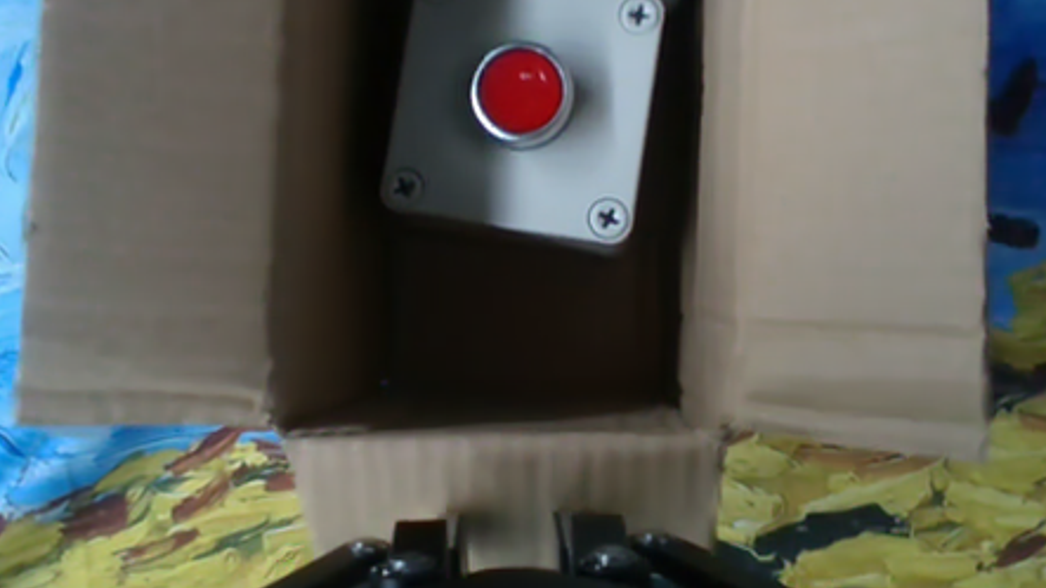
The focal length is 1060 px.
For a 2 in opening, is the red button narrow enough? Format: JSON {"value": true}
